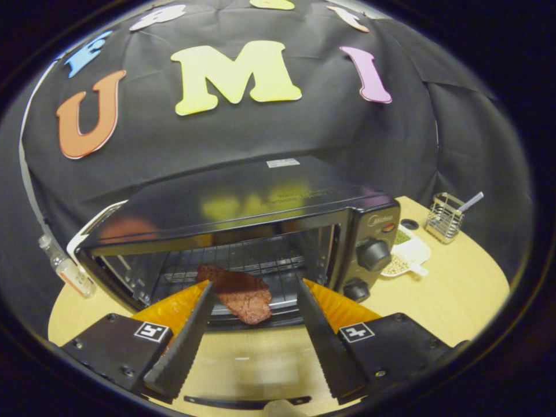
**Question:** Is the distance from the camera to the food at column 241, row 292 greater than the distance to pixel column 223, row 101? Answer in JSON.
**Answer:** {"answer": false}

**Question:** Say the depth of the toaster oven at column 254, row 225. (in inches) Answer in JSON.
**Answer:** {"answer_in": 4.9}

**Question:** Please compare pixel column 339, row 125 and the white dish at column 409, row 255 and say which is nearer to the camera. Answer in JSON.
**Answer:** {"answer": "white dish at column 409, row 255"}

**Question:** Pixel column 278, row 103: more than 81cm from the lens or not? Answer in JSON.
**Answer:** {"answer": false}

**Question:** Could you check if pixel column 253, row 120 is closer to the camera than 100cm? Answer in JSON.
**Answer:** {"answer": true}

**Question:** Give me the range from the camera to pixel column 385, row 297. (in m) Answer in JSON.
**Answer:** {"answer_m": 0.235}

